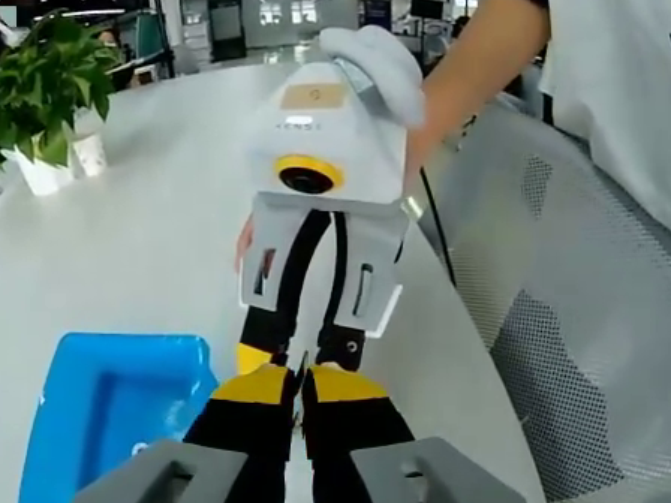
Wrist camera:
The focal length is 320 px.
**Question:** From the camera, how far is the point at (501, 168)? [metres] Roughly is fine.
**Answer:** About 0.28 metres.

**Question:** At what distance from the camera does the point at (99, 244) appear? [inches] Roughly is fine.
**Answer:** About 13 inches.

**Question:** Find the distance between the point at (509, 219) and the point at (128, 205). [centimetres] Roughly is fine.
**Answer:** About 48 centimetres.

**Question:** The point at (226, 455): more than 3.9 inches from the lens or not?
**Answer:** No.

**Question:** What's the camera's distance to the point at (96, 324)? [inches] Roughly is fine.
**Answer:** About 9 inches.

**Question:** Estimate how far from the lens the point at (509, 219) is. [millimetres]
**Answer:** About 274 millimetres.

